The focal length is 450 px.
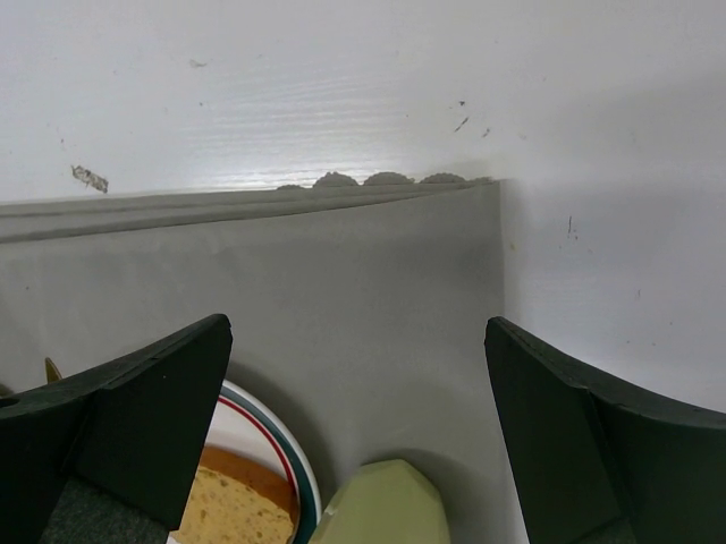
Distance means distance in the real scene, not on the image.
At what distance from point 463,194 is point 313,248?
0.094m

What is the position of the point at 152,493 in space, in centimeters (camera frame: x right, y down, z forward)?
(-5.1, 5.2, 10.1)

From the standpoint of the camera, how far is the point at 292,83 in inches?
10.58

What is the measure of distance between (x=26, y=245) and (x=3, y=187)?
5.6 centimetres

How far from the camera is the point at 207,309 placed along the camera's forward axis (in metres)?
0.300

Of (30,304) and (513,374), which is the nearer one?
(513,374)

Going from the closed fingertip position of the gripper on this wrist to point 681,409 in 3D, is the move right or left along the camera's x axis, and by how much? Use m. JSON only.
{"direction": "right", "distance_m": 0.056}

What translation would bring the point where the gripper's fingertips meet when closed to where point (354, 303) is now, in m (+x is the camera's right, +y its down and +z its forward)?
(-0.006, 0.002, 0.126)

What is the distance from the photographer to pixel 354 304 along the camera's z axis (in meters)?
0.275

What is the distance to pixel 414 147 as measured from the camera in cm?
26.2

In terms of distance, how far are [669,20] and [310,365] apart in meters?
0.279

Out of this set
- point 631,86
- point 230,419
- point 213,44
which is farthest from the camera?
point 230,419

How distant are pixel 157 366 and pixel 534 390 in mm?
87

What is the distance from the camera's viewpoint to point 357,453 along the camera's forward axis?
0.987 feet

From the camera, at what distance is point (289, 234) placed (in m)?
0.266

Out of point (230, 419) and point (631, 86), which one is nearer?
point (631, 86)

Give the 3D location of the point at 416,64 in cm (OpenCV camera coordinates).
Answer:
(2.5, -11.7, 25.2)

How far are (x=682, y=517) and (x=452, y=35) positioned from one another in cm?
24.9

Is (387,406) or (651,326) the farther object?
(387,406)

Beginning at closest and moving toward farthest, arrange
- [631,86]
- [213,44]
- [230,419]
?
[631,86], [213,44], [230,419]

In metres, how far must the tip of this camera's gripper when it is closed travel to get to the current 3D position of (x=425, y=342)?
0.128

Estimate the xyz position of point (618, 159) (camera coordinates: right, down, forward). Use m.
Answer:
(0.134, -0.060, 0.240)

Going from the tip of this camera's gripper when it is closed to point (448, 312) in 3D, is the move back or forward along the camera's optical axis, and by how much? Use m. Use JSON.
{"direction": "forward", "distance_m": 0.110}

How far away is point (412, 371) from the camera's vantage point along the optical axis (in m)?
0.277

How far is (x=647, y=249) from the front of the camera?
0.246 m

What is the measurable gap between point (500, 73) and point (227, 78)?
0.165m

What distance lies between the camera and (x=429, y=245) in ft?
0.816
